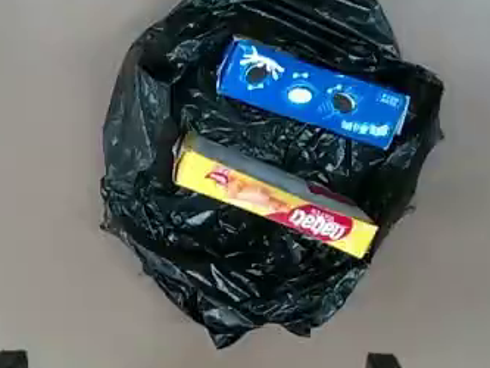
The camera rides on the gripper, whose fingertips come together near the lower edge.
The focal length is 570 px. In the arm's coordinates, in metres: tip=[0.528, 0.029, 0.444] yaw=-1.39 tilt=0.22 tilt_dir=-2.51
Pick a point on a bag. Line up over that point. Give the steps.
Bag: at (197, 259)
Going straight down, the gripper lands at: (187, 90)
Offset right in the picture ≈ 0.006 m
Offset up in the picture ≈ -0.174 m
Picture right, in the arm's axes = (cos(yaw), sin(yaw)) = (cos(-1.39), sin(-1.39)) = (0.180, -0.984)
Picture up, in the arm's axes = (-sin(yaw), cos(yaw)) = (0.984, 0.180)
Move = offset right × picture right + offset up × picture up = 0.006 × (0.180, -0.984) + (-0.174) × (0.984, 0.180) = (-0.170, -0.037) m
New position = tip + move = (0.528, 0.029) + (-0.170, -0.037) = (0.358, -0.008) m
Distance to move = √((-0.170)² + (-0.037)²) = 0.174 m
Lined up before the move (within 0.02 m)? 0.174 ≥ 0.02, so no
